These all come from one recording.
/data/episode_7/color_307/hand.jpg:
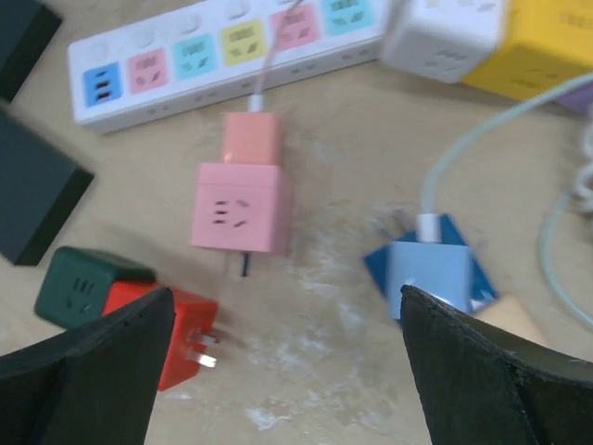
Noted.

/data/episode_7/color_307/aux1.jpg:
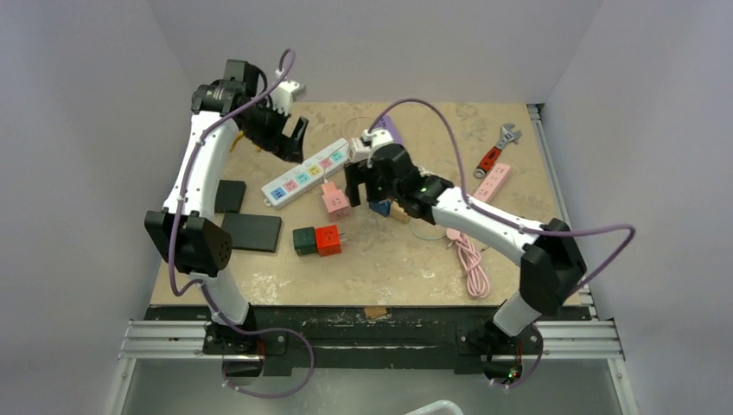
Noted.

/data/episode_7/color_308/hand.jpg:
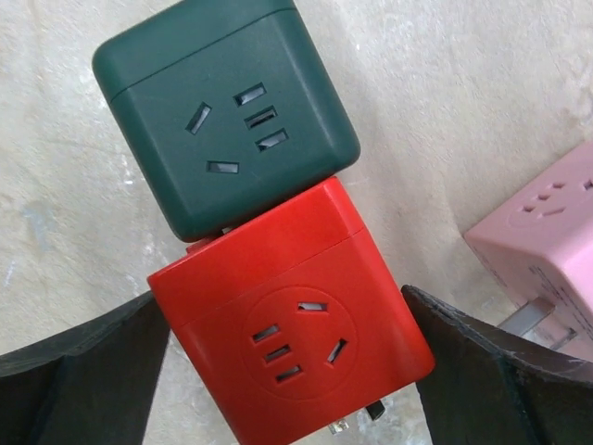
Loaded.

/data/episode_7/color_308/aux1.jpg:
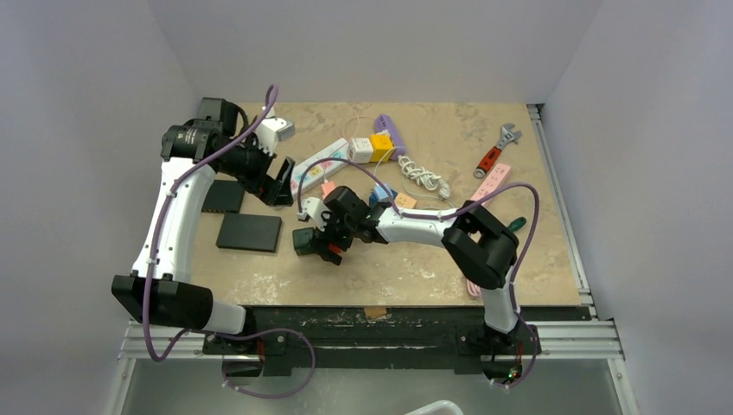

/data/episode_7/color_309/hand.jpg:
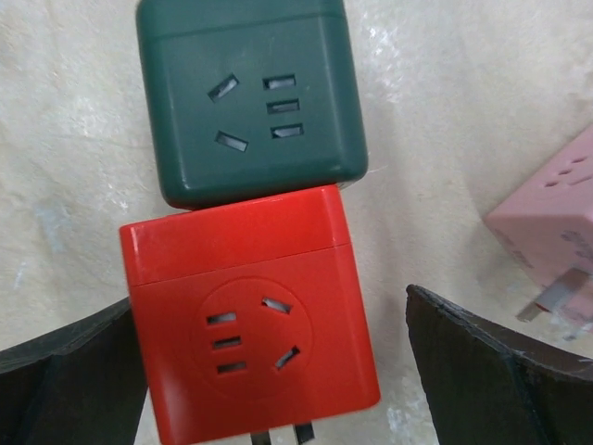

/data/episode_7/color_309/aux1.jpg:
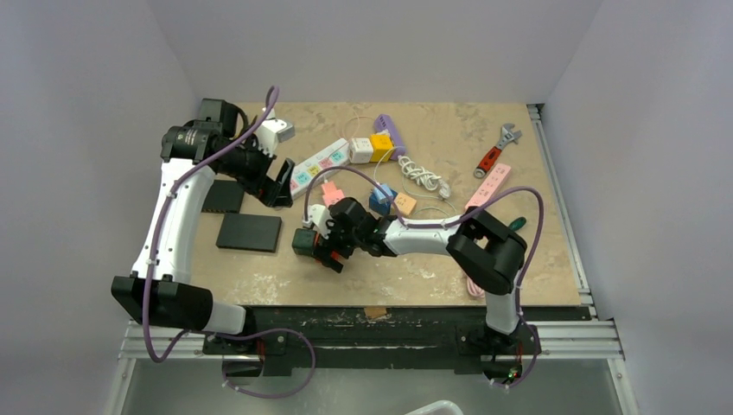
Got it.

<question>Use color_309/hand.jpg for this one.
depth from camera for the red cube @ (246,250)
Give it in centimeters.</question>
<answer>9.8</answer>
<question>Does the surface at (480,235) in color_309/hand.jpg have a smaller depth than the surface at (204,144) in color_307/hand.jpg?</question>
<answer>yes</answer>
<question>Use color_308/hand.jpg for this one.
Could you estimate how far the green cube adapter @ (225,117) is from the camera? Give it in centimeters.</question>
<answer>10.2</answer>
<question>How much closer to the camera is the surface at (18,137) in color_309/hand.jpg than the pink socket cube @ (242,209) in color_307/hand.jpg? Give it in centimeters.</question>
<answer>11.1</answer>
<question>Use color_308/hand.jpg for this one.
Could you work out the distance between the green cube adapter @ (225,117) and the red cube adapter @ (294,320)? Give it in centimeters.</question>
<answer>5.4</answer>
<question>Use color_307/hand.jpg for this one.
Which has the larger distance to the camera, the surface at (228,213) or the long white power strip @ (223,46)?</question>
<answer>long white power strip @ (223,46)</answer>
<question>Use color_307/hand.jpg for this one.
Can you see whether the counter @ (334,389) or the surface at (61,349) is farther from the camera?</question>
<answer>counter @ (334,389)</answer>
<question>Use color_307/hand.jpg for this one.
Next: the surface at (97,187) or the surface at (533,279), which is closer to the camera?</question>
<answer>surface at (533,279)</answer>
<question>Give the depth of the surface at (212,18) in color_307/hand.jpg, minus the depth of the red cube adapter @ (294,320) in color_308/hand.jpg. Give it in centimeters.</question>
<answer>22.5</answer>
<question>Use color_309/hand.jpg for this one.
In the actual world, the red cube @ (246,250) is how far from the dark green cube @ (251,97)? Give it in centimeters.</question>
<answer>3.8</answer>
